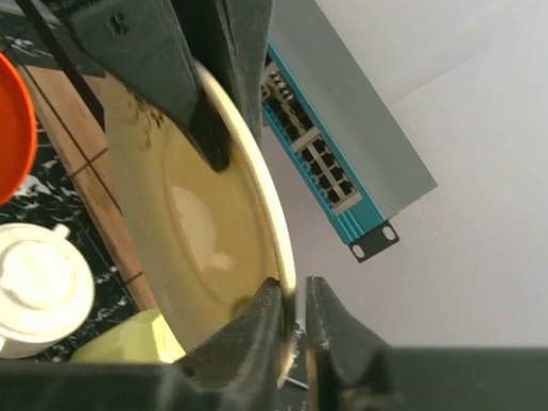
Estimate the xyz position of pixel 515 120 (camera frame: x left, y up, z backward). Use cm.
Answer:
(-33.5, 11.8, -62.2)

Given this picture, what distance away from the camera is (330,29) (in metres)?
0.635

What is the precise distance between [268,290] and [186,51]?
0.222 feet

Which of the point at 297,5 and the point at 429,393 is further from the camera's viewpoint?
the point at 297,5

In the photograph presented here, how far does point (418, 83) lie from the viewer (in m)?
0.669

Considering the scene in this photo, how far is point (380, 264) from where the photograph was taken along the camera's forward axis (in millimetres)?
732

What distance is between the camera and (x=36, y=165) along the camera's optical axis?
21.36 inches

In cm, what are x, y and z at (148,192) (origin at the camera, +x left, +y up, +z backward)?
(6.1, 0.6, -22.9)

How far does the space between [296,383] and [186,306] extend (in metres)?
0.535

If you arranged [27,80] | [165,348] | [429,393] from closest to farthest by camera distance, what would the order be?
1. [429,393]
2. [165,348]
3. [27,80]

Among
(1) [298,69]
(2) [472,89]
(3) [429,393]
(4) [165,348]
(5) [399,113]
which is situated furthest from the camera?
(5) [399,113]

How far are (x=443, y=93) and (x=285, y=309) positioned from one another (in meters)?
0.601

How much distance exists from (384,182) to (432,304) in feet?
1.181

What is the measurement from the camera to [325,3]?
70.8cm

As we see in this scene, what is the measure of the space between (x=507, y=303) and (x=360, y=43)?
17.58 inches

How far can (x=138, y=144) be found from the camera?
8.61 inches

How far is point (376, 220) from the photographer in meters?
0.373

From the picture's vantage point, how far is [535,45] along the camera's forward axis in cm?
59.9

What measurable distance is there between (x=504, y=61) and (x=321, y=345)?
0.653m

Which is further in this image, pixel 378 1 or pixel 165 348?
pixel 378 1

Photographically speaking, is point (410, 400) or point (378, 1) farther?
point (378, 1)

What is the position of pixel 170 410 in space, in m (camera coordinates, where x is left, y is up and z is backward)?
(0.009, -0.018, -0.039)

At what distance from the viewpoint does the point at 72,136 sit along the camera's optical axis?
596mm
